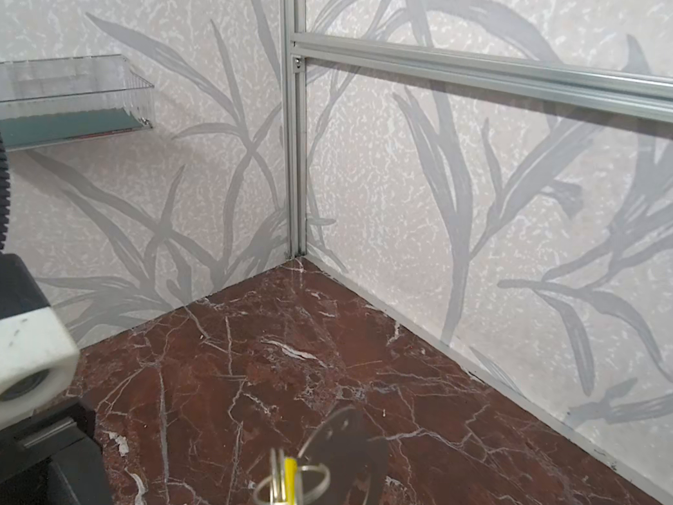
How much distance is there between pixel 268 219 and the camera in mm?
928

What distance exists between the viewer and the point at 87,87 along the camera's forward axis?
60.9 centimetres

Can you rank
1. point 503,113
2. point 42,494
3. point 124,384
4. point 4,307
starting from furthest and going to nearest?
point 124,384 → point 503,113 → point 42,494 → point 4,307

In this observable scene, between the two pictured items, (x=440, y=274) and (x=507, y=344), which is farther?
(x=440, y=274)

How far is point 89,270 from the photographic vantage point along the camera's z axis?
27.95 inches

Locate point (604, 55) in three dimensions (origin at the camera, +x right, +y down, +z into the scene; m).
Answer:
(0.267, -0.184, 0.490)

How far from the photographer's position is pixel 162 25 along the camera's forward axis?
0.66 m

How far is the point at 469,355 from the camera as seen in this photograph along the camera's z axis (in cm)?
72.3

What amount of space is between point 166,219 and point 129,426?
35.7 cm

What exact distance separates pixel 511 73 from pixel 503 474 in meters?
0.44

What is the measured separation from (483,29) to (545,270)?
0.29 m

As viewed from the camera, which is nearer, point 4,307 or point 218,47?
point 4,307

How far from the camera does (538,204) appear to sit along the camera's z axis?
58.3cm

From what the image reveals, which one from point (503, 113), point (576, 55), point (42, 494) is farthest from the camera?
point (503, 113)

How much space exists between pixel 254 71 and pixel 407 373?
555 mm

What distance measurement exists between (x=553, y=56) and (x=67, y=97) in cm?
57.9

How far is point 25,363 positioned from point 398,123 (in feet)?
2.13

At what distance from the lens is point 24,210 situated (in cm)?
61.7

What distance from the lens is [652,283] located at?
1.684ft

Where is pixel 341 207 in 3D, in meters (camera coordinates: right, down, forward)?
(0.003, -0.078, 0.865)

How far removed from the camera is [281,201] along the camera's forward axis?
0.93 meters

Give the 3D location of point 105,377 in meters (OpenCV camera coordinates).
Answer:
(-0.358, 0.181, 0.627)

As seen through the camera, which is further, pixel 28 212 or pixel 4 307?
pixel 28 212
